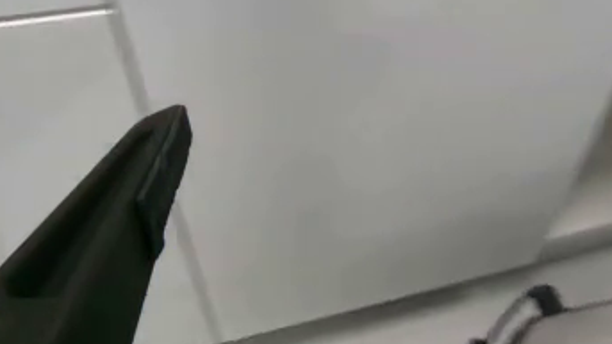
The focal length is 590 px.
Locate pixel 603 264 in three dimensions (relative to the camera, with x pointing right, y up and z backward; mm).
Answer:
(432, -135, -801)

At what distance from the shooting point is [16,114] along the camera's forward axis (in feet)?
1.18

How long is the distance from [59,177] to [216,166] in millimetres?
99

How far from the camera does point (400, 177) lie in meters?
0.49

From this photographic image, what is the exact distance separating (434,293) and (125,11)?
0.58 m

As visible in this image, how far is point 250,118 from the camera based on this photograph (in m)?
0.40

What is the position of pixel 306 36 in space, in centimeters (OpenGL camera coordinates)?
(0.2, 8.4, -36.1)

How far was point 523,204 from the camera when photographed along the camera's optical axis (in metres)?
0.58

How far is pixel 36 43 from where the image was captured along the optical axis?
0.33 m

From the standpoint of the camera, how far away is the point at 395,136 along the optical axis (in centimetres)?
45.0

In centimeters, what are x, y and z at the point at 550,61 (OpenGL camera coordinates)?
(19.2, 8.7, -43.6)

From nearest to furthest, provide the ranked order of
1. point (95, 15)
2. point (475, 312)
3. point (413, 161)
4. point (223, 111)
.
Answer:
point (95, 15), point (223, 111), point (413, 161), point (475, 312)

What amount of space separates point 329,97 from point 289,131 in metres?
0.04

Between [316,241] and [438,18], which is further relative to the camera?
[316,241]

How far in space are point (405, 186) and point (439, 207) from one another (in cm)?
6.2

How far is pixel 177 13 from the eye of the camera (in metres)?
0.33

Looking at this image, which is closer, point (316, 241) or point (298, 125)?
point (298, 125)

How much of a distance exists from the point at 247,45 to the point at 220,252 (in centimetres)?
20.5

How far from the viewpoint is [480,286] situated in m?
0.78

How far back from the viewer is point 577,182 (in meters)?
0.74

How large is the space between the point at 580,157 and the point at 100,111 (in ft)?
1.44

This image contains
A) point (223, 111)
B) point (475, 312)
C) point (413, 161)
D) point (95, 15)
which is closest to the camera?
point (95, 15)

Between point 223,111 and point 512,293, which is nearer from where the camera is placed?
point 223,111
